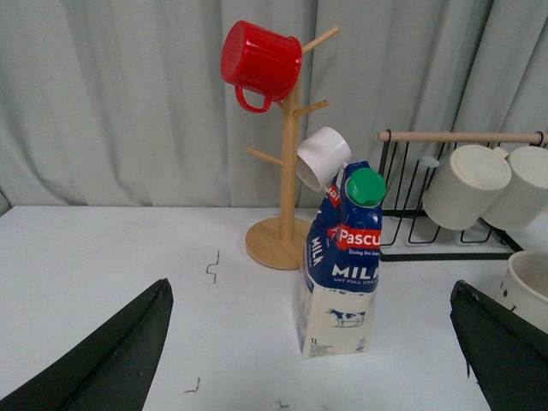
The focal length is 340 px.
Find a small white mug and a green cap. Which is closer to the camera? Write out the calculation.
Small white mug: pixel (324, 151), depth ≈ 46.6 cm
Green cap: pixel (366, 188), depth ≈ 27.2 cm
Compare the depths: 27.2 < 46.6
Closer to the camera: green cap
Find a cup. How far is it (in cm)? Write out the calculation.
Pixel: (261, 60)
Opposite edges: (245, 109), (270, 31)
Apparent size = √((270 - 245)² + (109 - 31)²) = 82 px
True size ≈ 8.5 cm
Distance from the camera = focal length · true size / apparent size = 340 · 8.5 / 82 = 35.2 cm
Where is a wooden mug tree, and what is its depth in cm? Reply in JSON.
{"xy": [275, 241], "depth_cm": 52.6}
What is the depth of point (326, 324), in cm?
33.9
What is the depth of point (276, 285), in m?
0.465
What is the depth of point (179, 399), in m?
0.325
